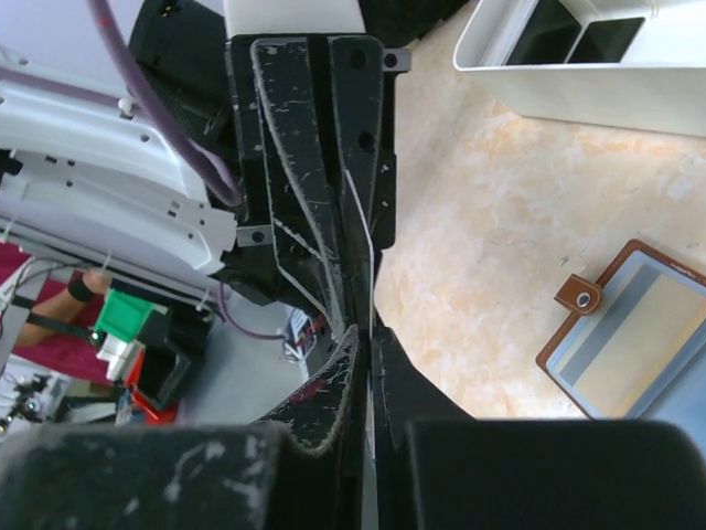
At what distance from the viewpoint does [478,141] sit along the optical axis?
0.471 meters

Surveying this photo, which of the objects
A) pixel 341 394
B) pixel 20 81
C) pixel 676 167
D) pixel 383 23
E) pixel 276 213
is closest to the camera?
pixel 341 394

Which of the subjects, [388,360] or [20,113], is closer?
[388,360]

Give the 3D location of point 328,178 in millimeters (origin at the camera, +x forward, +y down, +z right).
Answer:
(190, -34, -9)

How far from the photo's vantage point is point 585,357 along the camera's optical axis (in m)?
0.284

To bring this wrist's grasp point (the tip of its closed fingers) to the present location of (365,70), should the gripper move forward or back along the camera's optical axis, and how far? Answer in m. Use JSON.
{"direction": "forward", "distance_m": 0.041}

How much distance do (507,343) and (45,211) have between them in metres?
0.678

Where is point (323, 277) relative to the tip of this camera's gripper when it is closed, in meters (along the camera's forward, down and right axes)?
(0.051, -0.016, -0.018)

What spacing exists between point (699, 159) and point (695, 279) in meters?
0.082

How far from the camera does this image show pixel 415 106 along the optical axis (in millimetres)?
610

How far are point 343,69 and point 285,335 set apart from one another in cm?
51.3

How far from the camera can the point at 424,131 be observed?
0.568 m

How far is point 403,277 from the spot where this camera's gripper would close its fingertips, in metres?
0.348

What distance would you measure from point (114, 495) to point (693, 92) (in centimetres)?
30.3

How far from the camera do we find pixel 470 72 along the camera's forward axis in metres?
0.392

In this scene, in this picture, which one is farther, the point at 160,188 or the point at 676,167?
the point at 160,188

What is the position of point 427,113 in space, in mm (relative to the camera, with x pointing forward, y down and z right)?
(577, -185, 92)

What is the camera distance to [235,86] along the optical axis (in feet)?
0.652

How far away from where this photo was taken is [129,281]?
849mm

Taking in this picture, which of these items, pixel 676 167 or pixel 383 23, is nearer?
pixel 676 167

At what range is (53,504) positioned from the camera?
3.1 centimetres

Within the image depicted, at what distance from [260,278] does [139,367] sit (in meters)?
0.518

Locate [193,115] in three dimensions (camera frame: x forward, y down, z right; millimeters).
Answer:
(281, -86, -91)

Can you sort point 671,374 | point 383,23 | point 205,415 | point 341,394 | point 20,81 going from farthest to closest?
point 205,415 > point 383,23 > point 20,81 > point 671,374 > point 341,394

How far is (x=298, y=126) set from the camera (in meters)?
0.186

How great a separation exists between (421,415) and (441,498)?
49mm

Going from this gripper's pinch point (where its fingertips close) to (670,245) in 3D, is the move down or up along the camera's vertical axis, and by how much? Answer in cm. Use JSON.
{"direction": "up", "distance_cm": 3.3}
